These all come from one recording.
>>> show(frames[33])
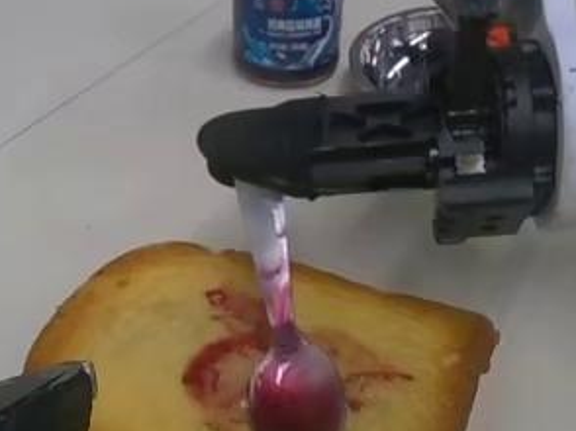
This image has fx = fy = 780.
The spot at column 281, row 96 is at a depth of 40.7 centimeters.
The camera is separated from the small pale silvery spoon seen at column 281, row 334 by 22.3 centimeters.
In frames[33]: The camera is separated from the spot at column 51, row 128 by 38.1 centimeters.
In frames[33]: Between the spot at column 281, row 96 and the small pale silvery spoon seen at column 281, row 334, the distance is 20.7 centimeters.
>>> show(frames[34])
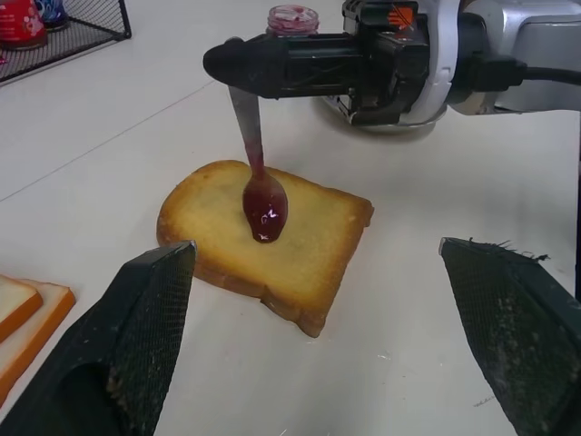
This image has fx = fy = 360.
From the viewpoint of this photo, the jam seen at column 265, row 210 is 22.7 centimeters away.
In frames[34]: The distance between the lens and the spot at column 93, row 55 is 43.9 centimeters.
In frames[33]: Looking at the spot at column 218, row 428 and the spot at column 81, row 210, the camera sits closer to the spot at column 218, row 428.
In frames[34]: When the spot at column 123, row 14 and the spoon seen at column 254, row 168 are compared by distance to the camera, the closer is the spoon seen at column 254, row 168.
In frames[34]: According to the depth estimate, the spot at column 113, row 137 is 33.0 centimeters from the camera.
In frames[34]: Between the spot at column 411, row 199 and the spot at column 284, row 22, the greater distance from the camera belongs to the spot at column 284, row 22.
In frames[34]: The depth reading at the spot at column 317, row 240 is 23.4 centimeters.
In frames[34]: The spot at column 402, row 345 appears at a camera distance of 21.5 centimeters.
